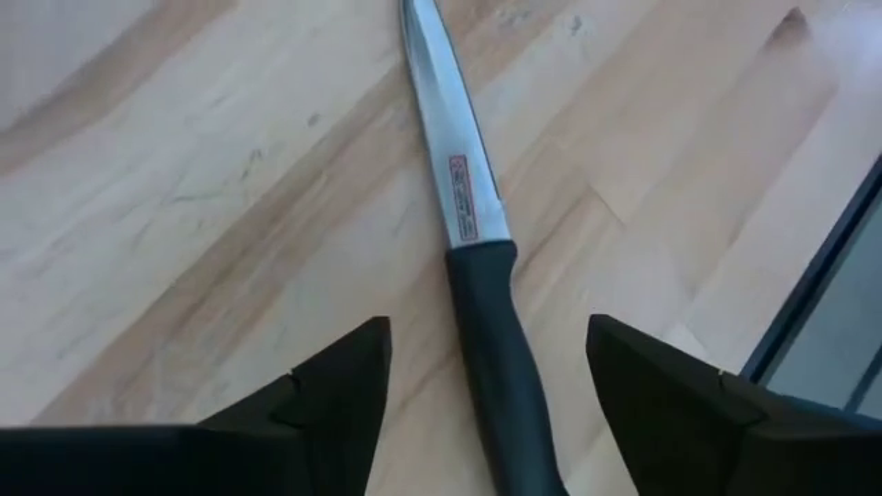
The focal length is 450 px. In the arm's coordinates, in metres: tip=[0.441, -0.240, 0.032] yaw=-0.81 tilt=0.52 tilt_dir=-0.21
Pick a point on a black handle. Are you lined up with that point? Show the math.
Black handle: at (500, 365)
Going straight down, the gripper lands at: (437, 310)
Offset right in the image ≈ 0.015 m
Offset up in the image ≈ -0.016 m
Image right, in the arm's axes = (cos(yaw), sin(yaw)) = (cos(-0.81), sin(-0.81)) = (0.689, -0.724)
Image up, in the arm's axes = (-sin(yaw), cos(yaw)) = (0.724, 0.689)
Move = offset right * image right + offset up * image up = 0.015 * (0.689, -0.724) + (-0.016) * (0.724, 0.689) = (-0.001, -0.022) m
Target = tip + move = (0.441, -0.240) + (-0.001, -0.022) = (0.440, -0.262) m
Distance to move = sqrt((-0.001)^2 + (-0.022)^2) = 0.022 m
Lined up (within 0.02 m)? 0.022 >= 0.02, so no
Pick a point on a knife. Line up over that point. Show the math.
Knife: at (483, 254)
Going straight down, the gripper lands at: (437, 310)
Offset right in the image ≈ 0.012 m
Offset up in the image ≈ 0.017 m
Image right, in the arm's axes = (cos(yaw), sin(yaw)) = (cos(-0.81), sin(-0.81)) = (0.689, -0.724)
Image up, in the arm's axes = (-sin(yaw), cos(yaw)) = (0.724, 0.689)
Move = offset right * image right + offset up * image up = 0.012 * (0.689, -0.724) + 0.017 * (0.724, 0.689) = (0.021, 0.003) m
Target = tip + move = (0.441, -0.240) + (0.021, 0.003) = (0.462, -0.237) m
Distance to move = sqrt(0.021^2 + 0.003^2) = 0.021 m
Lined up already (within 0.02 m)? 0.021 >= 0.02, so no
